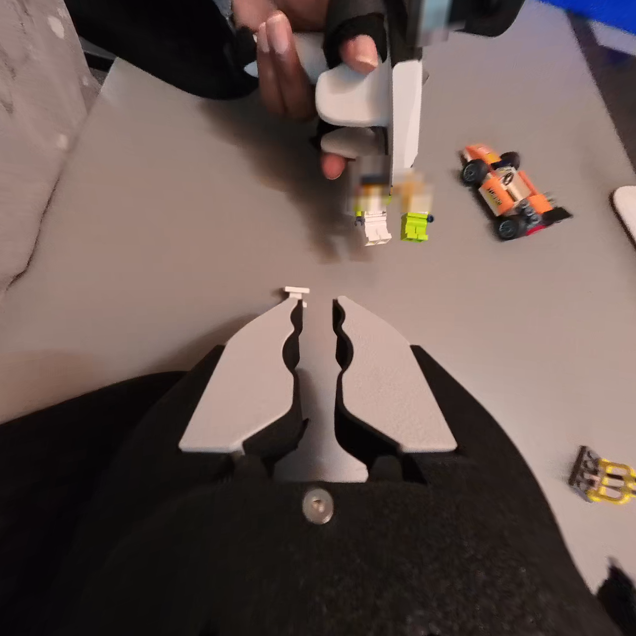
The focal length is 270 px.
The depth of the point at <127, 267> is 7 in.
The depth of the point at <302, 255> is 8 in.
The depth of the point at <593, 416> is 8 in.
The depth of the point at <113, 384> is 6 in.
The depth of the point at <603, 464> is 7 in.
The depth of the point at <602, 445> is 8 in.
